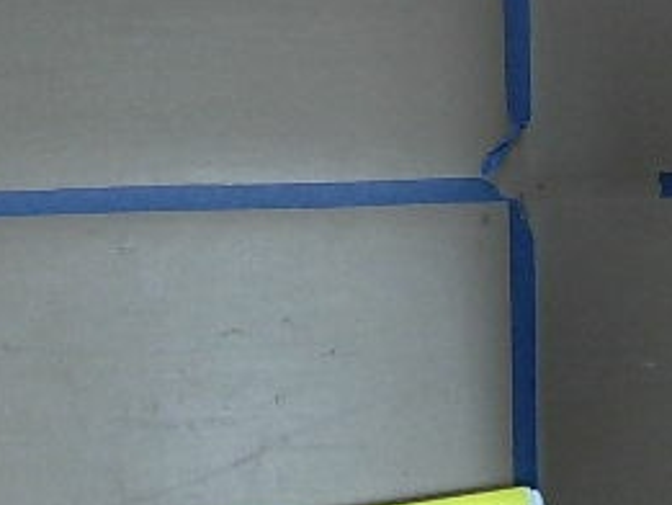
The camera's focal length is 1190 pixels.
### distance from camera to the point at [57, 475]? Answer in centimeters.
approximately 50.9 cm

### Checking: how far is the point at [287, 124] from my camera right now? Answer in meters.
approximately 0.477 m

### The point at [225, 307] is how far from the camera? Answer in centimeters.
approximately 49.1 cm

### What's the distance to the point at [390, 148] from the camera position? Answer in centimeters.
approximately 47.4 cm

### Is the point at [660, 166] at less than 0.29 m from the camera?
nope

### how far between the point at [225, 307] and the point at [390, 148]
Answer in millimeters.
approximately 92 mm

